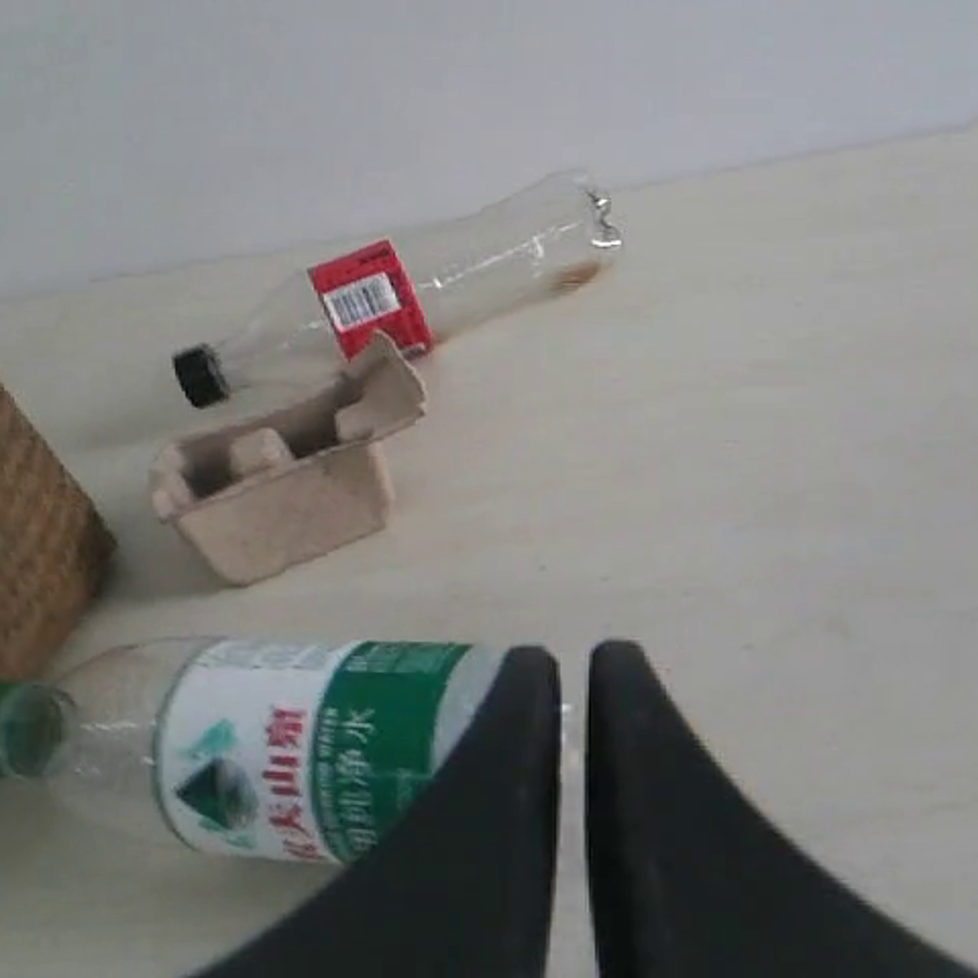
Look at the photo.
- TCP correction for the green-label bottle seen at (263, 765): Left: 85 millimeters, down: 110 millimeters.
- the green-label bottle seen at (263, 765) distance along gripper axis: 132 millimeters.
